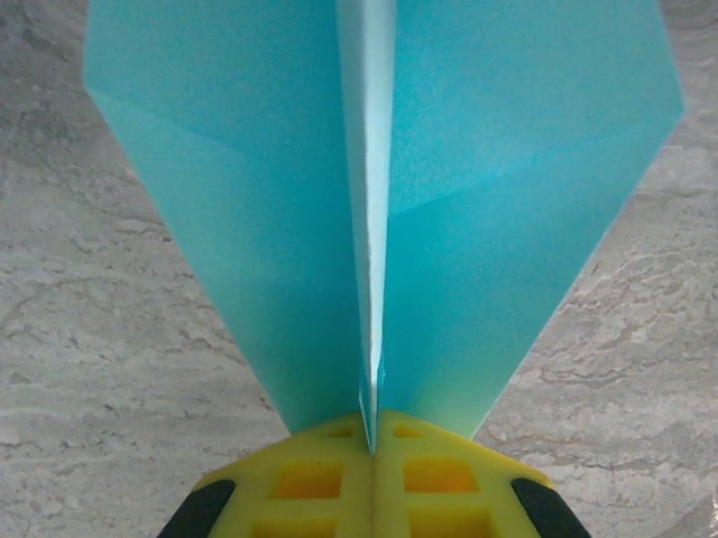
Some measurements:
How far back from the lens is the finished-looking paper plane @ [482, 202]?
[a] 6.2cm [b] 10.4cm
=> b
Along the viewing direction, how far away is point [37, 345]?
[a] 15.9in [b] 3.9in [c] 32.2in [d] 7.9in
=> b
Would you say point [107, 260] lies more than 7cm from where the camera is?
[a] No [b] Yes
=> b
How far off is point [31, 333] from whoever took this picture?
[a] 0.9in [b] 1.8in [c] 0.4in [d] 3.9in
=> d
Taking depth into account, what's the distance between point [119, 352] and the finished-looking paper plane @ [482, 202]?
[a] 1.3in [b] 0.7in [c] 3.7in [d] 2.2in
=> c
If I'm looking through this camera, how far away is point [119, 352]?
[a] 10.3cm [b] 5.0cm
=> a
